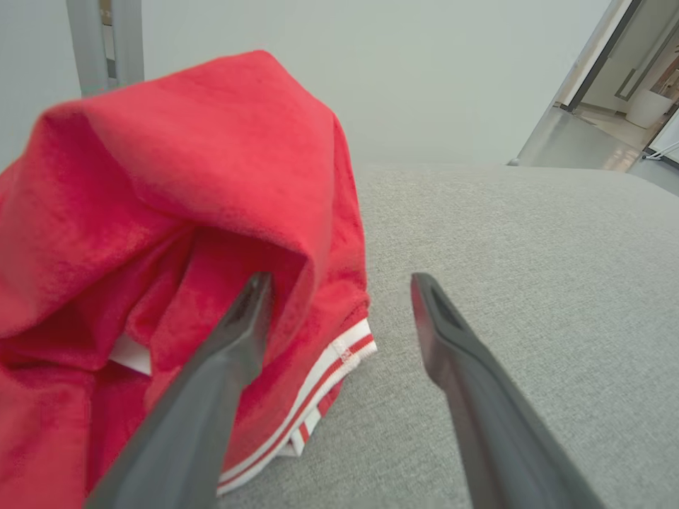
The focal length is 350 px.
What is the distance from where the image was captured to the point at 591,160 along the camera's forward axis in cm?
248.1

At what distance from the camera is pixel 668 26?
3.227m

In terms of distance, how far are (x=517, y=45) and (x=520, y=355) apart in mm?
757

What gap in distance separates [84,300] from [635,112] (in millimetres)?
5019

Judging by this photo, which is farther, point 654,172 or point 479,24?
point 654,172

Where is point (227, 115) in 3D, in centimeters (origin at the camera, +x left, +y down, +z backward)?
(3.9, -4.8, -11.9)

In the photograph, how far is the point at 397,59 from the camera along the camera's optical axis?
2.053ft

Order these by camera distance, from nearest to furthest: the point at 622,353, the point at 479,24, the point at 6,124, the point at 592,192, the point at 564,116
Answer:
the point at 622,353
the point at 6,124
the point at 592,192
the point at 479,24
the point at 564,116

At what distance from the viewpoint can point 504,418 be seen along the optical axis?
64 millimetres

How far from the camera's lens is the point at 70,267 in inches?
4.11

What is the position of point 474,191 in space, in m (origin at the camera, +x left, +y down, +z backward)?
(-0.155, -0.073, -0.402)

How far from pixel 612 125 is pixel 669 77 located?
2.226 ft

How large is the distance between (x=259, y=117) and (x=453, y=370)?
104 mm

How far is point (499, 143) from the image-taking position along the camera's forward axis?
3.027 feet

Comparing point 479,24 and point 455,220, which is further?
point 479,24

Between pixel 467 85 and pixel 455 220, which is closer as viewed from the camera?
pixel 455 220

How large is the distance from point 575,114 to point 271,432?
4547mm

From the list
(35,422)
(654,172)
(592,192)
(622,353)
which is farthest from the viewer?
(654,172)

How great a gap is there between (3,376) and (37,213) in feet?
0.187

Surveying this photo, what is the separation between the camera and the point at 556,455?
57mm

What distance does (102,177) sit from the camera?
0.106m

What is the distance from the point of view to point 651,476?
184 mm

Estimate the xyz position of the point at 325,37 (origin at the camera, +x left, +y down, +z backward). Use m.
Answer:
(0.022, -0.346, -0.546)
